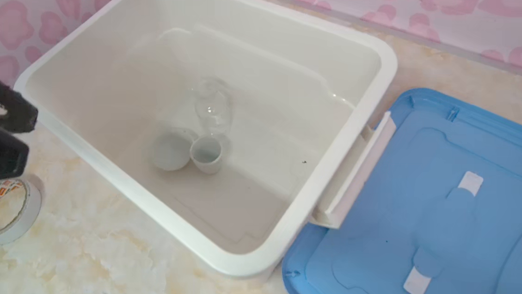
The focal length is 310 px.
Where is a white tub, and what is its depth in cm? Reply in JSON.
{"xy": [308, 74], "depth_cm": 34.7}
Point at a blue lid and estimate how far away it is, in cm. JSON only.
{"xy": [508, 251], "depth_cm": 32.9}
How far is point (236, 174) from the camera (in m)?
0.429
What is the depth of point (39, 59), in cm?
34.2
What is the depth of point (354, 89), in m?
0.320
